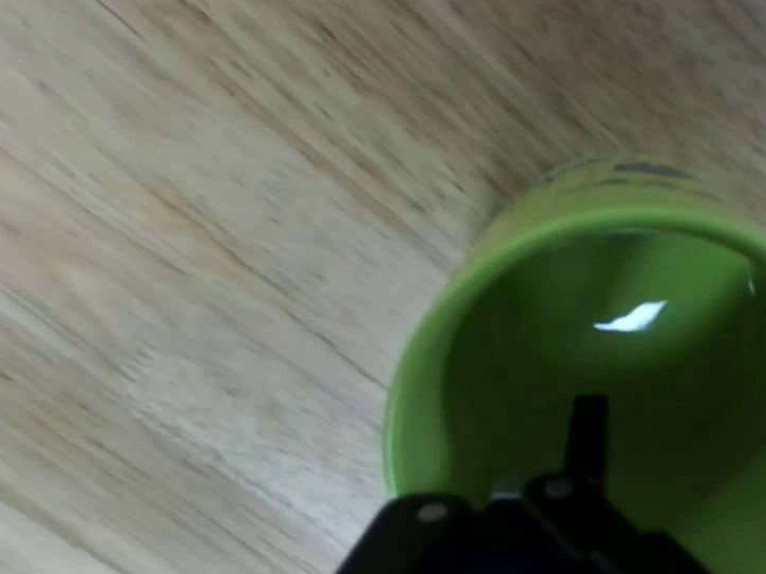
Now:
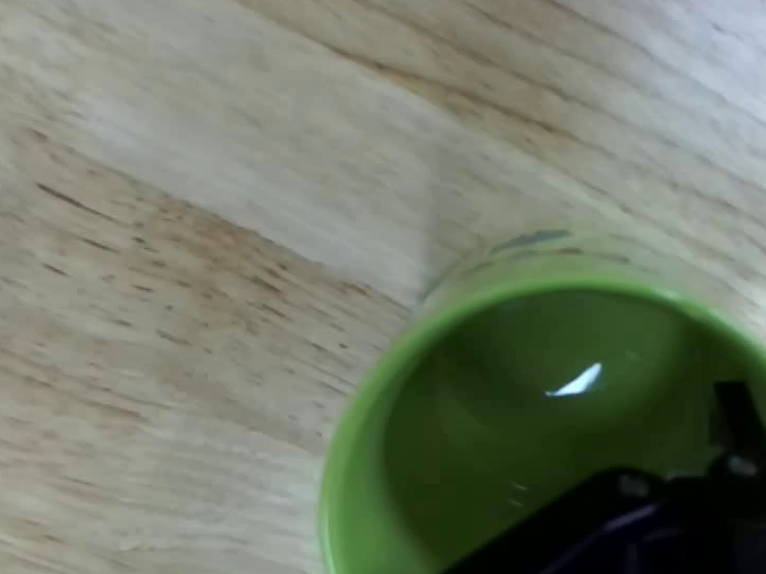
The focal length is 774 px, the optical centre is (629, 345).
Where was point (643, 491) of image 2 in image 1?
on the gripper
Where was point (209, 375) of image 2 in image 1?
out of view
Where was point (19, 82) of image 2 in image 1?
out of view
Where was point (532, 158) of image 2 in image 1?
out of view
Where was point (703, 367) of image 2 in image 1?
moved
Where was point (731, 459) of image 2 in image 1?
on the gripper
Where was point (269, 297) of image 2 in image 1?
out of view
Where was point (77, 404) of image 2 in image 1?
out of view
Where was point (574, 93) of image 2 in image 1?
out of view
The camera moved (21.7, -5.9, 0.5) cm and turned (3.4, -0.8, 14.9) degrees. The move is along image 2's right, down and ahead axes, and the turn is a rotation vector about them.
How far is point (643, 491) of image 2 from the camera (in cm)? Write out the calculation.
In image 1: it moves with the camera, so can't triangulate
Estimated depth ≈ 11.8 cm
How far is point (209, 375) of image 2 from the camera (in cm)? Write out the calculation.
In image 1: out of view, so can't triangulate
Estimated depth ≈ 21.0 cm
